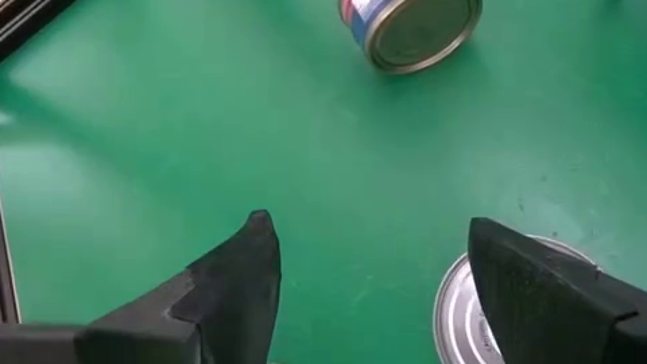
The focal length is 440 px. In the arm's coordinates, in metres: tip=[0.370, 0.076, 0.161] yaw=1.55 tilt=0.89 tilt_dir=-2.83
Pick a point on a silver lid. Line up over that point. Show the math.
Silver lid: pixel (467, 329)
Spot straight below the gripper: (457, 306)
Gap right in the picture ≈ 0.003 m
Gap up in the picture ≈ -0.011 m
Picture right, in the arm's axes = (cos(yaw), sin(yaw)) = (cos(1.55), sin(1.55)) = (0.021, 1.000)
Picture up, in the arm's axes = (-sin(yaw), cos(yaw)) = (-1.000, 0.021)
Move = gap right × picture right + gap up × picture up = 0.003 × (0.021, 1.000) + (-0.011) × (-1.000, 0.021) = (0.011, 0.003) m
New position = tip + move = (0.370, 0.076) + (0.011, 0.003) = (0.381, 0.079) m
Distance to move = √(0.011² + 0.003²) = 0.011 m
Lined up before the move (within 0.02 m)? 0.011 < 0.02, so yes
